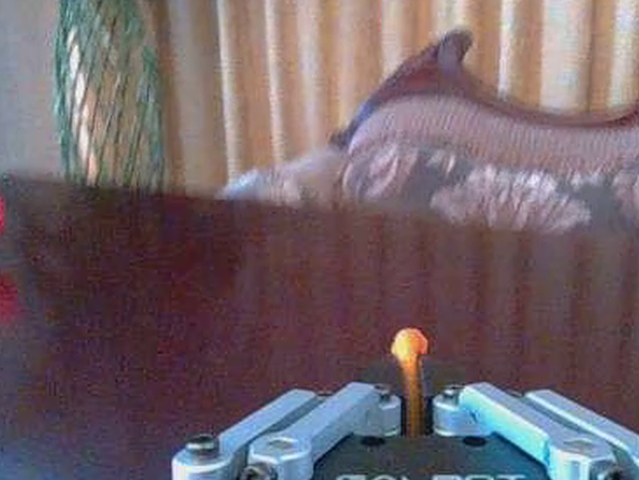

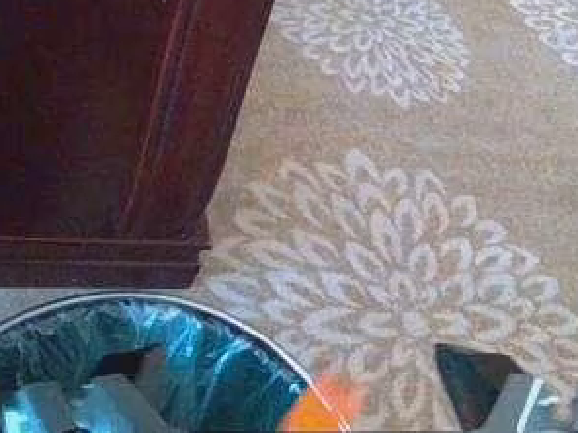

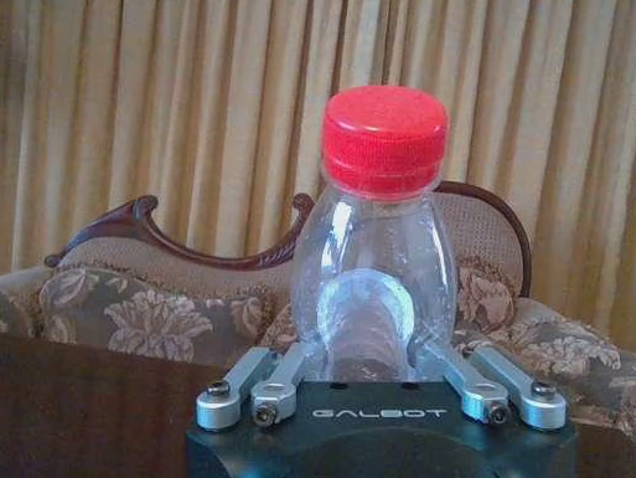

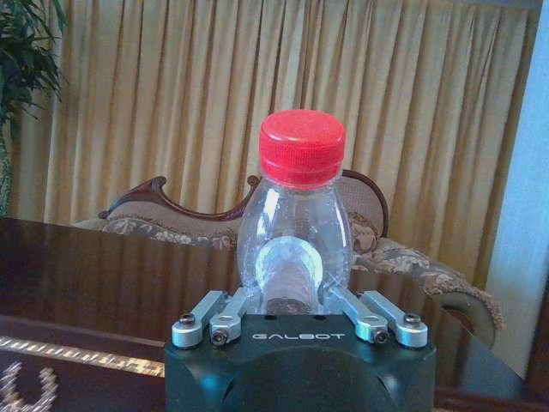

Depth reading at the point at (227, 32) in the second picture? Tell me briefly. Close to 0.5 meters.
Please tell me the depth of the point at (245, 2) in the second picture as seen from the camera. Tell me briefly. Maybe 0.5 meters.
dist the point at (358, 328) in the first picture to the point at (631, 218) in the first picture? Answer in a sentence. That's roughly 1.1 meters.
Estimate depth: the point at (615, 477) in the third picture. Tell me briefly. Roughly 0.4 meters from the viewpoint.
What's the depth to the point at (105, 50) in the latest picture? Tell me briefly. Close to 2.5 meters.
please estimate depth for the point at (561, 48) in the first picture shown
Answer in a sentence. The depth is 2.0 meters.
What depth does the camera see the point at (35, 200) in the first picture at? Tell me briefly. Somewhere near 0.6 meters.
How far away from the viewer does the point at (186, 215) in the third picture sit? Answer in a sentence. The camera is 2.3 meters from the point at (186, 215) in the third picture.
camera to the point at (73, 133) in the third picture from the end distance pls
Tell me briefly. 0.7 meters.
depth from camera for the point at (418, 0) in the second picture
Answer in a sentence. Its depth is about 1.2 meters.
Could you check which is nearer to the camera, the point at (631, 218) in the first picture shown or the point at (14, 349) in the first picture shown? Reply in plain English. Going with the point at (14, 349) in the first picture shown.
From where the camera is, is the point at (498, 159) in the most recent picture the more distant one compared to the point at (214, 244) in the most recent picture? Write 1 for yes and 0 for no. 1
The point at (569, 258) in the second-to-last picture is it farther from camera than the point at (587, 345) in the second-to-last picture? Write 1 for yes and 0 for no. 1
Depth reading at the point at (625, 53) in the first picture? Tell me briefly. 1.9 meters, roughly.
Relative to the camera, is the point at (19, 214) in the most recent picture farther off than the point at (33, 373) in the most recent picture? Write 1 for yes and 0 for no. 1
